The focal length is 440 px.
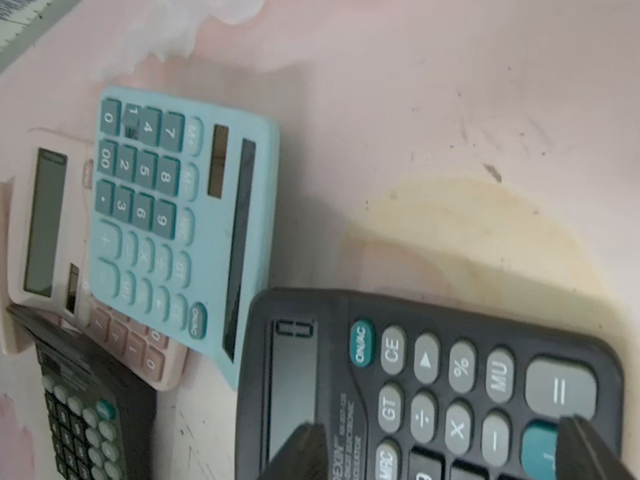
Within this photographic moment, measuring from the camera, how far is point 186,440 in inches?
12.87

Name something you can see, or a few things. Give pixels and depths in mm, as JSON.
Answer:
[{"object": "loose light-blue calculator", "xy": [182, 223], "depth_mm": 247}, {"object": "pink calculator", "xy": [43, 216], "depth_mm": 351}, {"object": "smaller black calculator", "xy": [97, 442], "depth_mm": 353}]

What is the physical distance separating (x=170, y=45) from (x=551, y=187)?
253 millimetres

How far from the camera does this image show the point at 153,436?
35.5 centimetres

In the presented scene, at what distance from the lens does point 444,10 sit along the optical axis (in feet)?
0.54

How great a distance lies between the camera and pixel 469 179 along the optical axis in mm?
165

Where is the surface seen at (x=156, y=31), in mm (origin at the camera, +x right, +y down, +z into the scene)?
(-100, -126, 311)

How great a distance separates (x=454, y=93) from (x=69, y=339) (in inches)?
10.69

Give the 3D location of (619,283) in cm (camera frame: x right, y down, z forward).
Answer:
(10.1, 1.5, 13.3)

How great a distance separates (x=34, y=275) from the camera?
366 mm

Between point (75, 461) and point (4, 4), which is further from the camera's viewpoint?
point (4, 4)

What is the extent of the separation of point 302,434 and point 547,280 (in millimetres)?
103

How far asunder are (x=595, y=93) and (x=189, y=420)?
0.30m

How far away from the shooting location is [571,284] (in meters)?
0.14

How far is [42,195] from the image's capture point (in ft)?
1.14

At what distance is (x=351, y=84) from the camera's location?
0.20 meters

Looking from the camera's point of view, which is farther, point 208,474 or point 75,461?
point 75,461

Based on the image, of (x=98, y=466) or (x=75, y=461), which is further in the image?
(x=75, y=461)
